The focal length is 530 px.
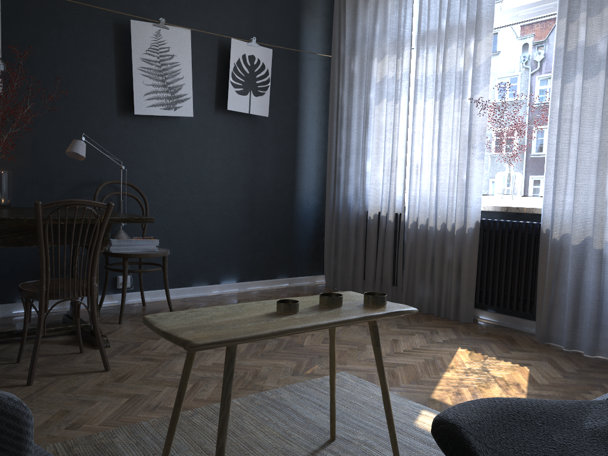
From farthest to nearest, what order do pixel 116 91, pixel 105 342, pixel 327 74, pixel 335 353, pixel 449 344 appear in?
1. pixel 327 74
2. pixel 116 91
3. pixel 449 344
4. pixel 105 342
5. pixel 335 353

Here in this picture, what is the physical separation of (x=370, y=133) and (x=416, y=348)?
2089 mm

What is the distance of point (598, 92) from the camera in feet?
9.88

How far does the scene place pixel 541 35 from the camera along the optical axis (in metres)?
3.66

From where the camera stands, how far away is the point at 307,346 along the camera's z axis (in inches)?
119

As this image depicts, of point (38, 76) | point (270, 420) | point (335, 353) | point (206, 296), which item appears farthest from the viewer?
point (206, 296)

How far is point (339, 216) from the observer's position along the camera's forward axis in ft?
15.5

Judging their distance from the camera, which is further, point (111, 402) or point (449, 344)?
point (449, 344)

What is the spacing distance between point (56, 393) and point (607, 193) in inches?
117

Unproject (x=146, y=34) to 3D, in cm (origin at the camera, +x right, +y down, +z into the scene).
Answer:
(-114, -146, 381)

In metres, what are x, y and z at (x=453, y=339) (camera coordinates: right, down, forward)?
(0.93, 0.64, 3.28)

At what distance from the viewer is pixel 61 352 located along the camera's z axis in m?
2.75

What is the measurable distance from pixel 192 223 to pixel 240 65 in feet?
4.43

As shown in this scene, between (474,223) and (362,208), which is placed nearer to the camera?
(474,223)

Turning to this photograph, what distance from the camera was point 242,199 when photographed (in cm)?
454

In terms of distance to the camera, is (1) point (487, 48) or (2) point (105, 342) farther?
(1) point (487, 48)

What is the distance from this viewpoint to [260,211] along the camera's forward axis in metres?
4.67

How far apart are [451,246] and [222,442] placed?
2879 mm

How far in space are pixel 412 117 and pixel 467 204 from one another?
32.5 inches

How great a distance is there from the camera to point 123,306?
11.1 ft

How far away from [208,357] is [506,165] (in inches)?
94.9

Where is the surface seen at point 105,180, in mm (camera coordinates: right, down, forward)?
(-1433, -402, 3810)

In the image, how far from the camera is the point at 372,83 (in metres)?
4.44
